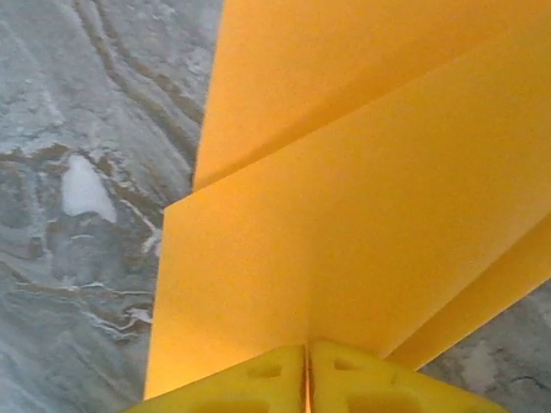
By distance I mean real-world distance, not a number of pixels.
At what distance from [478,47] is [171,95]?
68mm

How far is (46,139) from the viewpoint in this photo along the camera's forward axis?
136 mm

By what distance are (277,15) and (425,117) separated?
32mm

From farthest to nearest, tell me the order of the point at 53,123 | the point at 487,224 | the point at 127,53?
the point at 53,123 > the point at 127,53 > the point at 487,224

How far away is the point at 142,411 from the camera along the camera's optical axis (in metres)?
0.07

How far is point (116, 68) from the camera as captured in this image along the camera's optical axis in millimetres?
115

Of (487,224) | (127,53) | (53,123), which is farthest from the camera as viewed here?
(53,123)

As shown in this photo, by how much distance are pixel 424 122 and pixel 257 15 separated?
0.122ft

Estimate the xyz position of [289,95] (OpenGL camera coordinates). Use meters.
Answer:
(0.002, 0.019, -0.082)

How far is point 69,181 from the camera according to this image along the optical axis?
135mm

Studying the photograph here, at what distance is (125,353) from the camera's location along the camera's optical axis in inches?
5.52

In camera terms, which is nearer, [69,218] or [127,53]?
[127,53]

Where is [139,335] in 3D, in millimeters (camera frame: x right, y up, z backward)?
(-37, -35, -135)

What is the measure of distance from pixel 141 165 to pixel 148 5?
37 millimetres

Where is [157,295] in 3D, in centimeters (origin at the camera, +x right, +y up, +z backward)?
(-2.9, -2.2, -12.1)

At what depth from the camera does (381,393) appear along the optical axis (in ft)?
0.23

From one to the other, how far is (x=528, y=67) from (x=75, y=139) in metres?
0.11

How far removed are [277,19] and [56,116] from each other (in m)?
0.08

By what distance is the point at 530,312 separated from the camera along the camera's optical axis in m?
0.08

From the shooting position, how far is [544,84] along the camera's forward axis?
6.0 centimetres

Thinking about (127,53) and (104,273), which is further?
(104,273)

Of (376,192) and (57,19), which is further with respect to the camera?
(57,19)

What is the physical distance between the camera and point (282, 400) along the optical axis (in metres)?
0.07
